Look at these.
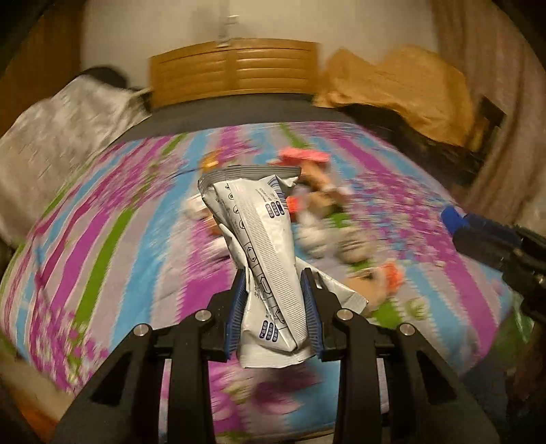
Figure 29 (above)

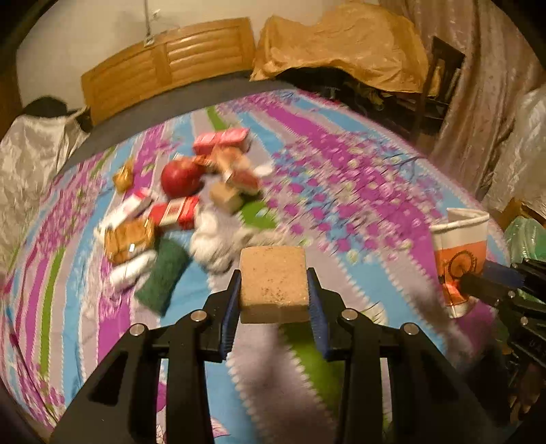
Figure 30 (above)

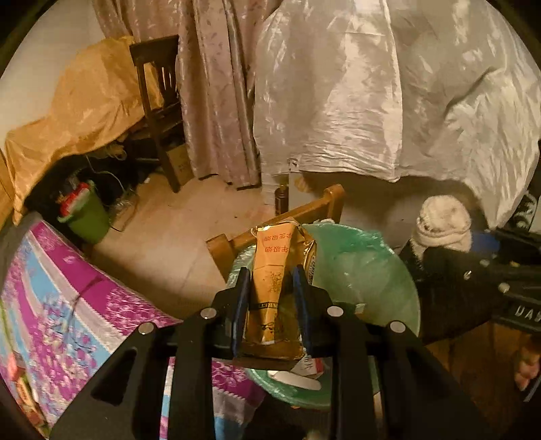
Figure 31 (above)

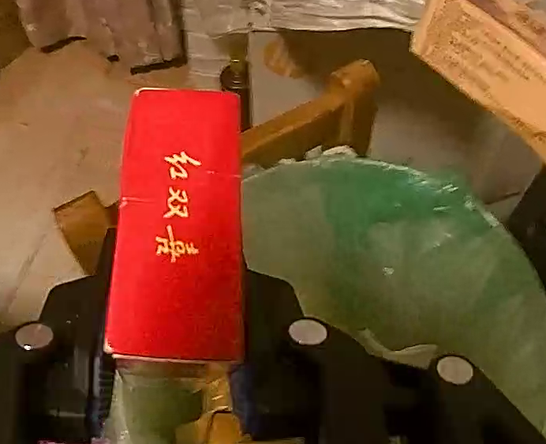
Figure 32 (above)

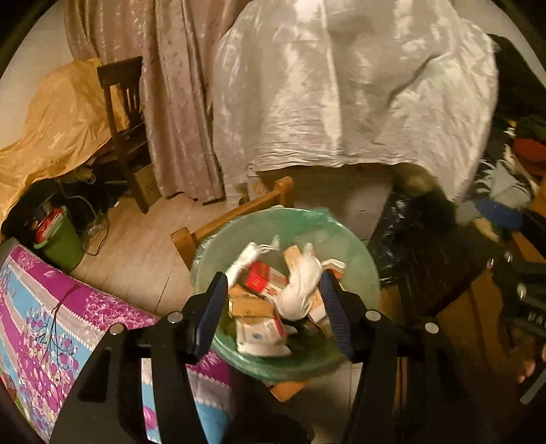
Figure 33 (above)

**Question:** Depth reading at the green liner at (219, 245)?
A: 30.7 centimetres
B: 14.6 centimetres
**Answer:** A

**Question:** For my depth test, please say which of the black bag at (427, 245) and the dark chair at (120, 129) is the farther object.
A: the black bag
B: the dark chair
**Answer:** B

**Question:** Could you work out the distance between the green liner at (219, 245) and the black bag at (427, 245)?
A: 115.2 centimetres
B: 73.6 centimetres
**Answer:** B

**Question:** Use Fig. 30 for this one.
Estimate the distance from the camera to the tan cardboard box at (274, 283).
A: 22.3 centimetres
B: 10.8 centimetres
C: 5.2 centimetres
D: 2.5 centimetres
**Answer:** B

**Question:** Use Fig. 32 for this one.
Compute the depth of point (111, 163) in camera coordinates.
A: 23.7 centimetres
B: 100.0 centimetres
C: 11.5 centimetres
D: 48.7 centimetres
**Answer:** B

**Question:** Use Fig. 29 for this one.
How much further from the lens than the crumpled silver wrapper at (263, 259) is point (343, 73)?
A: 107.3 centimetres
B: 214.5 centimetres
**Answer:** A

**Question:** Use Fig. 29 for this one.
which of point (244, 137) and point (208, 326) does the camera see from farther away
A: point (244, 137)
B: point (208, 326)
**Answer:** A

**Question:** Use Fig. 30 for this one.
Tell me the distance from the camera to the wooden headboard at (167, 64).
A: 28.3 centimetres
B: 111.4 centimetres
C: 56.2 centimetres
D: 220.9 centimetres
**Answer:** B

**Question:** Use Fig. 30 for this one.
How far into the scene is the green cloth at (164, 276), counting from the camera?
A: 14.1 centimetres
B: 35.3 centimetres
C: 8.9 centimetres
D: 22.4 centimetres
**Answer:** D

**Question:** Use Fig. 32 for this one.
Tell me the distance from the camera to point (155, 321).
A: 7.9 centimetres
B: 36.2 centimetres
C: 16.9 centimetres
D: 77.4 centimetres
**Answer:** A

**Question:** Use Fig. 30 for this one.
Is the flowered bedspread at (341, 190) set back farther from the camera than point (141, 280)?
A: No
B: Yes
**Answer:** B

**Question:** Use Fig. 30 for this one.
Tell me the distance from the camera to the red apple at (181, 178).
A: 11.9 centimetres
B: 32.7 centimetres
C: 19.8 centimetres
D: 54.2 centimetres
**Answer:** B

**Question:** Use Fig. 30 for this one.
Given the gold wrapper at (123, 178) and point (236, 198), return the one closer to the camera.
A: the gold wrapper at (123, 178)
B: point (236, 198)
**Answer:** B

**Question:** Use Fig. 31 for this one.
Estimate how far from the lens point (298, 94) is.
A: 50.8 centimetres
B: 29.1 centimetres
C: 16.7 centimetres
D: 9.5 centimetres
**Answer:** A

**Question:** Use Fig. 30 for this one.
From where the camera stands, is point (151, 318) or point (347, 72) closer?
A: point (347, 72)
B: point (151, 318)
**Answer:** B

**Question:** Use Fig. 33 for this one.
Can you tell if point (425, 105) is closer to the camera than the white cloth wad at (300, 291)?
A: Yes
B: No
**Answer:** B

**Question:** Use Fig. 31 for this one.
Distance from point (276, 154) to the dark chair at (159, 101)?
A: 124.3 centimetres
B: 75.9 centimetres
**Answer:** B

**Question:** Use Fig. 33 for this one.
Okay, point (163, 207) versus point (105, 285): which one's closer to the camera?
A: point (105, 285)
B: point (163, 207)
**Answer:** A

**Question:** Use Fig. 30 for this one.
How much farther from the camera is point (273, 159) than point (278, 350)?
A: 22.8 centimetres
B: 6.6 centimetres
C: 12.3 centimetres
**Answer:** A

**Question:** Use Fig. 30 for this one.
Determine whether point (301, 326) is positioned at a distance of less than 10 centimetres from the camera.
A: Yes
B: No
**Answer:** B

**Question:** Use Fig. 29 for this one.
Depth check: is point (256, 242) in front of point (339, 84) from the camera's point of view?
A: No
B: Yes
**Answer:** B

